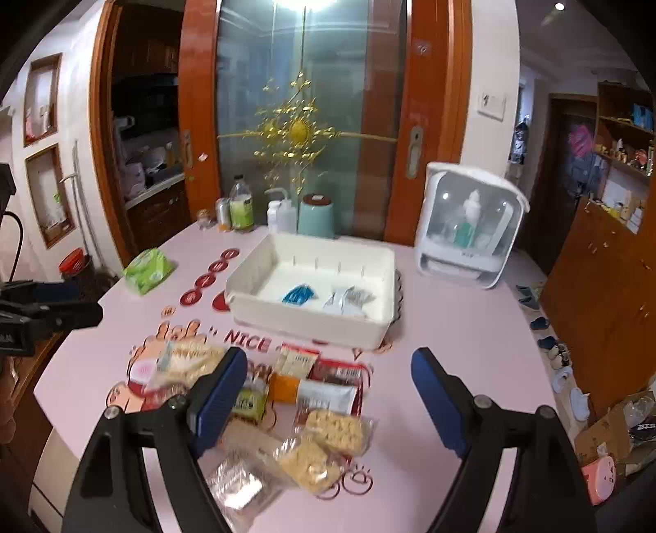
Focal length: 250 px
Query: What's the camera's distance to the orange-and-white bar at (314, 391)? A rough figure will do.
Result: 34 cm
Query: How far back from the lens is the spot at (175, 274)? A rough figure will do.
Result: 60 cm
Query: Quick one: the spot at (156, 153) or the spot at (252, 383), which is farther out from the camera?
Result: the spot at (156, 153)
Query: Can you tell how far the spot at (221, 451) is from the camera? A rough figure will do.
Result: 28 cm
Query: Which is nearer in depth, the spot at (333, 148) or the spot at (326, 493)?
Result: the spot at (326, 493)
